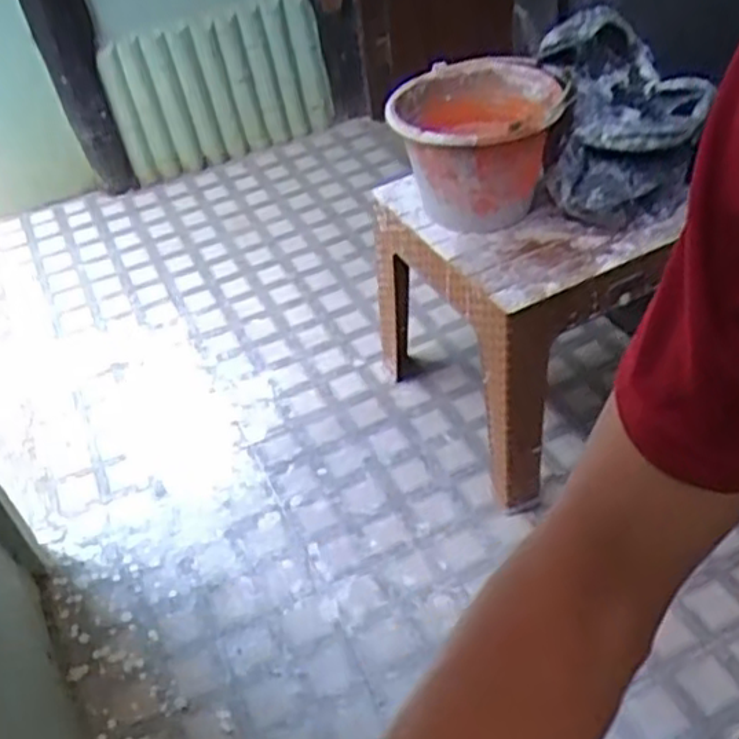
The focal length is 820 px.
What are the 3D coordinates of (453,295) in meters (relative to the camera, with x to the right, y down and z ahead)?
(0.133, -0.118, 1.300)

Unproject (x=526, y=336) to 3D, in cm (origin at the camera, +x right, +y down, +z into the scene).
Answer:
(23.4, -4.9, 122.1)

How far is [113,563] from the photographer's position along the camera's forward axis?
1.43m

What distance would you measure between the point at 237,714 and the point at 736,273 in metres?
1.17

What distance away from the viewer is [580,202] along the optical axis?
125.5cm

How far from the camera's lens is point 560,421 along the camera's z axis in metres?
1.58

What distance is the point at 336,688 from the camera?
1250 mm

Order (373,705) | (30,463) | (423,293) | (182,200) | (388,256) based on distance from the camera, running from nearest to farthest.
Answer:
(373,705), (388,256), (30,463), (423,293), (182,200)

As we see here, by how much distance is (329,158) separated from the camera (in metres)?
2.22

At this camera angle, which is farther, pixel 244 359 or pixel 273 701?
pixel 244 359

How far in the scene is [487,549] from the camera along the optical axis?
143.0 centimetres

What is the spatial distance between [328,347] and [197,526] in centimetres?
50.8

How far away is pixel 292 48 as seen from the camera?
1878 millimetres

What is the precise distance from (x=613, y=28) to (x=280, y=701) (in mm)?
1120

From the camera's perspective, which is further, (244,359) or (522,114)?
(244,359)

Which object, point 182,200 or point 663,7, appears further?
point 182,200

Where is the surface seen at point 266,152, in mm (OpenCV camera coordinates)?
(-275, -579, 2200)

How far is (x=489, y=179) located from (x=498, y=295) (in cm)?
18.1

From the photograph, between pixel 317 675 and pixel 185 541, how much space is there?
0.35 m

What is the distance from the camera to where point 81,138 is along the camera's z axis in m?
1.78

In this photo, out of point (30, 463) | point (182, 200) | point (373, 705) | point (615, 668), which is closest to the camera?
point (615, 668)

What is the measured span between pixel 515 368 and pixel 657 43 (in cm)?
53.8

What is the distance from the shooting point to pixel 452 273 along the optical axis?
1265 mm
